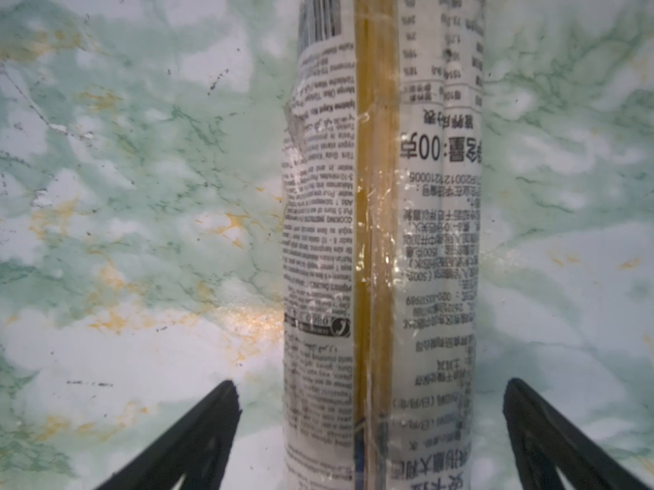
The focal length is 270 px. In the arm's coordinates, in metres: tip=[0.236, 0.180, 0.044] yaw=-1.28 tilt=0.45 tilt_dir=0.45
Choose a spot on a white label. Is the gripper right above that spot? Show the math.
White label: pixel (319, 167)
Going straight down, the gripper lands at: (361, 397)
Error right in the picture ≈ -0.014 m
Error up in the picture ≈ 0.074 m
Picture right, in the arm's axes = (cos(yaw), sin(yaw)) = (cos(-1.28), sin(-1.28)) = (0.287, -0.958)
Picture up, in the arm's axes = (-sin(yaw), cos(yaw)) = (0.958, 0.287)
Move = error right · picture right + error up · picture up = -0.014 · (0.287, -0.958) + 0.074 · (0.958, 0.287) = (0.067, 0.035) m
Goal = tip + move = (0.236, 0.180) + (0.067, 0.035) = (0.303, 0.215) m
Distance to move = √(0.067² + 0.035²) = 0.076 m
Lined up (within 0.02 m)? 0.076 ≥ 0.02, so no
